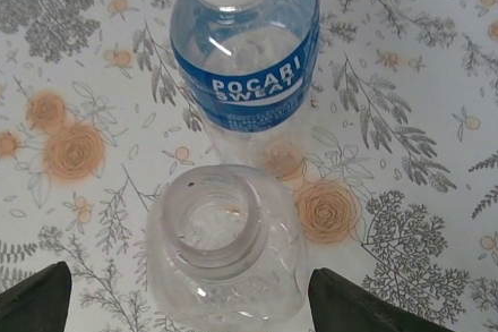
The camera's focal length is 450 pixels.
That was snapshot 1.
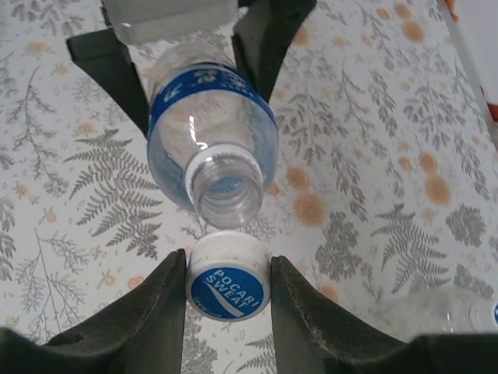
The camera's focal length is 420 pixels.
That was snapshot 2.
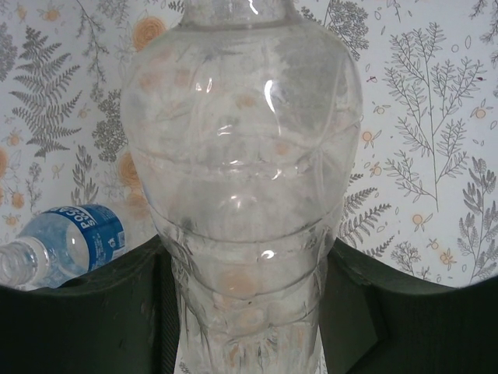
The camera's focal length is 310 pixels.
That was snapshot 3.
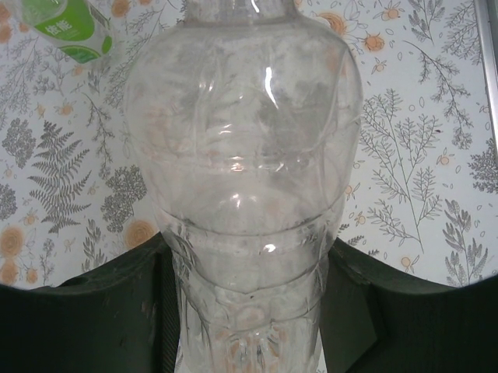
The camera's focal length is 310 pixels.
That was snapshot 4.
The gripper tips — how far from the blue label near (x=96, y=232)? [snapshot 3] The gap is 13.9 cm.
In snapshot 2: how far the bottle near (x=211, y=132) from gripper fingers I'd put it at 5.8 cm.
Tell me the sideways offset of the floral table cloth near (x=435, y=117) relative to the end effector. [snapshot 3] 16.9 cm right, approximately.
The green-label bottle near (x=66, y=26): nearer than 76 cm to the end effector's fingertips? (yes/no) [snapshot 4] yes
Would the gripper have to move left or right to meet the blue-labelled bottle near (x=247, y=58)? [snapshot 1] Pretty sure it's right.
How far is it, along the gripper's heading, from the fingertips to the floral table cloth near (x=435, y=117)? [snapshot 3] About 14.6 cm along the axis.
